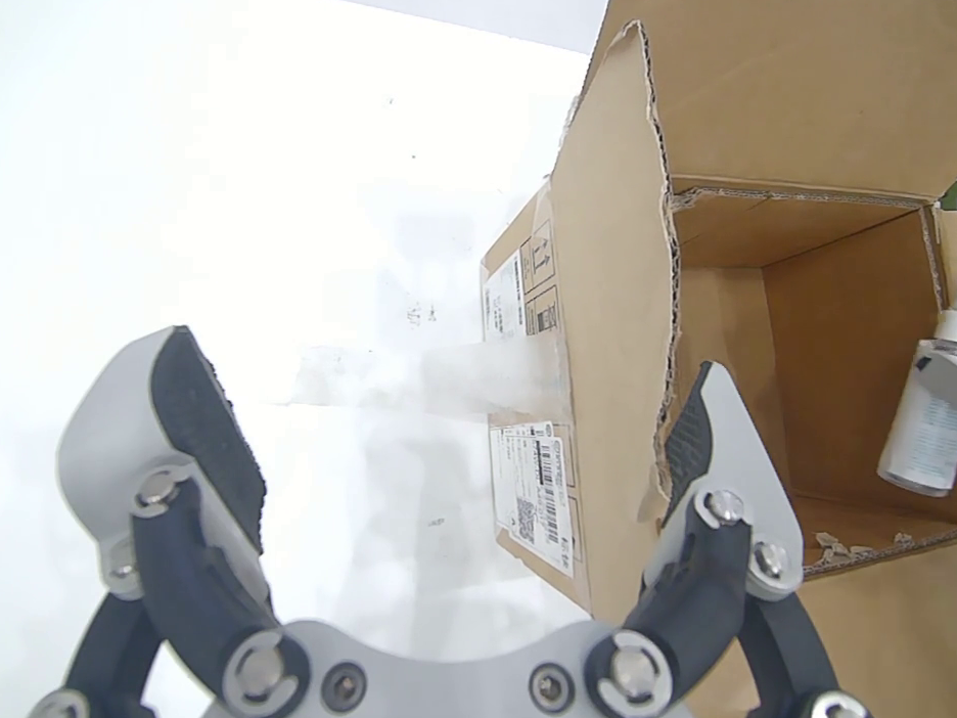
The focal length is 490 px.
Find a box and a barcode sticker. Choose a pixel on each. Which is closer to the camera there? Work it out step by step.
Box: at (602, 332), depth: about 20.0 cm
Barcode sticker: at (541, 486), depth: about 28.6 cm
Comparison: 20.0 < 28.6
Answer: box
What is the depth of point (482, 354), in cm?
40.1
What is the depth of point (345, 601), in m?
0.361
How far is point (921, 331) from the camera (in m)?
0.348
